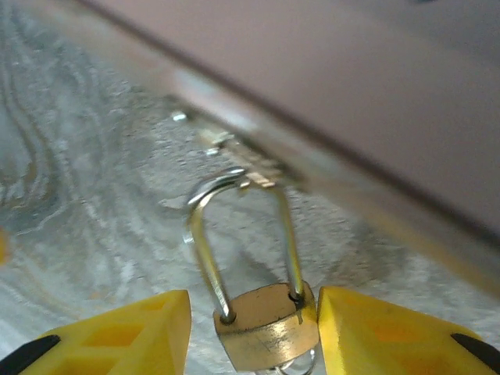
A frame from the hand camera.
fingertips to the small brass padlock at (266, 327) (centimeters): 0.9
